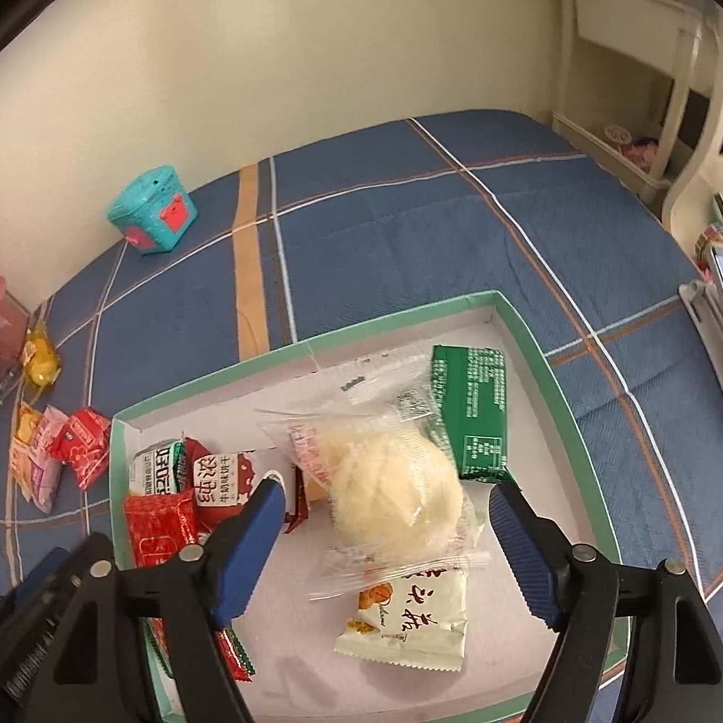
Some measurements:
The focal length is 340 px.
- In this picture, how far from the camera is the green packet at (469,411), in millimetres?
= 170
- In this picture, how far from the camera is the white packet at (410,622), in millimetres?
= 139
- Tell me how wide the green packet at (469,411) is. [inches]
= 1.4
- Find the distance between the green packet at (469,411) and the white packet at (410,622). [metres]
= 0.111
